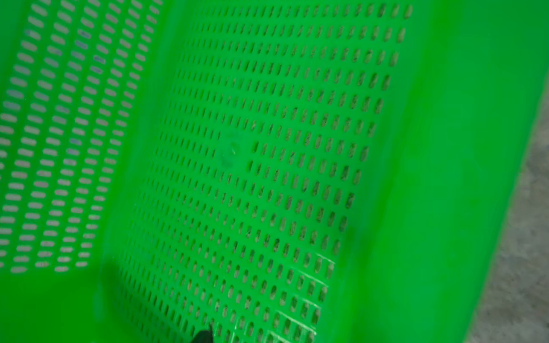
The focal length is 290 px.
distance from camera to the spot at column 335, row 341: 13.7 cm.
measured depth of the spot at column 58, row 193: 22.0 cm.
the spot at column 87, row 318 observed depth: 22.5 cm.
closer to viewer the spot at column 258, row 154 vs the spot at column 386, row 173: The spot at column 386, row 173.
